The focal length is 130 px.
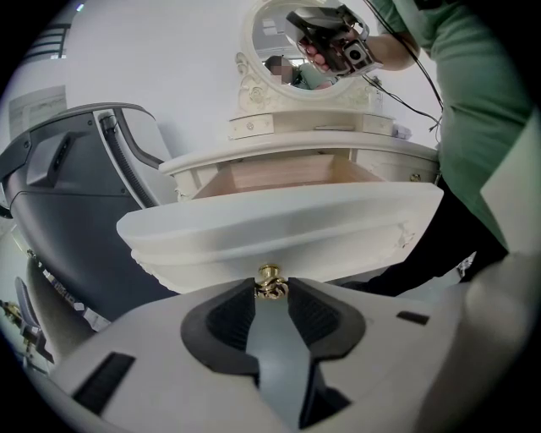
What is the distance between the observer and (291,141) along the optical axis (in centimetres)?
22.3

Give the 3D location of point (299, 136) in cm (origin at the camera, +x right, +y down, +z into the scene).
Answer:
(5.8, -15.5, 22.0)

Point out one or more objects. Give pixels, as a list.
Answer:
- small brass knob [270, 282]
- oval mirror [272, 42]

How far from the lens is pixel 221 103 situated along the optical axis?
0.468 metres

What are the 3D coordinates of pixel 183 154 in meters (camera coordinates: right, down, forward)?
(-0.510, -0.366, 0.623)

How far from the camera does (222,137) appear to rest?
0.573 meters

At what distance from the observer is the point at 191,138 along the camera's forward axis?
57.1cm

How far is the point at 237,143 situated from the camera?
0.229m

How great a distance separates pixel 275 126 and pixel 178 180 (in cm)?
42.9

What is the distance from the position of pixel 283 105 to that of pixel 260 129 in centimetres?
18.9

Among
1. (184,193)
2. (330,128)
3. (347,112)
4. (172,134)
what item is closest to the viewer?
(184,193)

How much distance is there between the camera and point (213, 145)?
60.0 centimetres

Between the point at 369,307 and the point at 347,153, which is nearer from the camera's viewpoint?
the point at 369,307

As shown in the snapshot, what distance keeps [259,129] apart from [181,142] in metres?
0.489

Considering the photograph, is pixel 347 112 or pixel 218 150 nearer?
pixel 218 150

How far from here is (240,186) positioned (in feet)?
1.198

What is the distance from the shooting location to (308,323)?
7.9 centimetres

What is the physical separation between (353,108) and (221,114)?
1.949 feet
